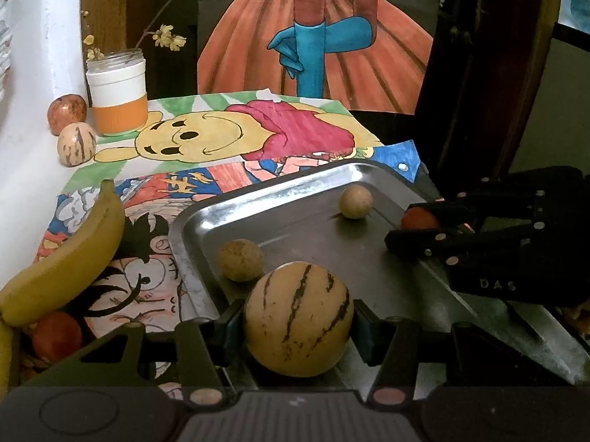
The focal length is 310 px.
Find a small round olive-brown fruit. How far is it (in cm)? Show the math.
Location: (239, 257)
Edges: (217, 260), (262, 260)
Apparent size = 262 − 217 = 45 px
Physical size ≈ 2.7 cm
Distance = focal length × physical size ÷ apparent size = 310 × 2.7 ÷ 45 = 18.6 cm
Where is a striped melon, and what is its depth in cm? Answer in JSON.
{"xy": [298, 310], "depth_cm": 11.9}
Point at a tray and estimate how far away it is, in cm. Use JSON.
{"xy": [291, 215], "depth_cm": 24.8}
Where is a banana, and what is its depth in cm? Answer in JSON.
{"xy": [54, 279], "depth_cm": 13.7}
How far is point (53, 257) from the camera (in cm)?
14.5
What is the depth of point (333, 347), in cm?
12.0
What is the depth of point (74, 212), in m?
0.230
